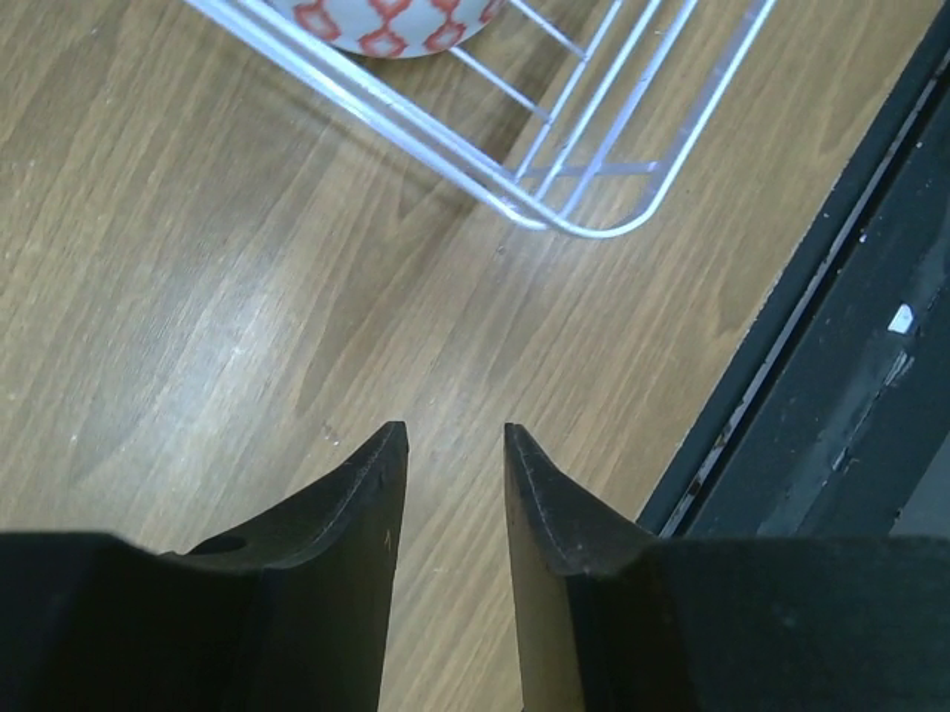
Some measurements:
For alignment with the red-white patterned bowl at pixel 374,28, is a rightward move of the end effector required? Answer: No
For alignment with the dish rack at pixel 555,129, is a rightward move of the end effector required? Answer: Yes
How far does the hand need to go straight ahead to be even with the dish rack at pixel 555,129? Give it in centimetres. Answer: 17.1 cm
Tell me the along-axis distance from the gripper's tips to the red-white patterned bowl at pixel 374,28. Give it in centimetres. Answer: 13.4 cm
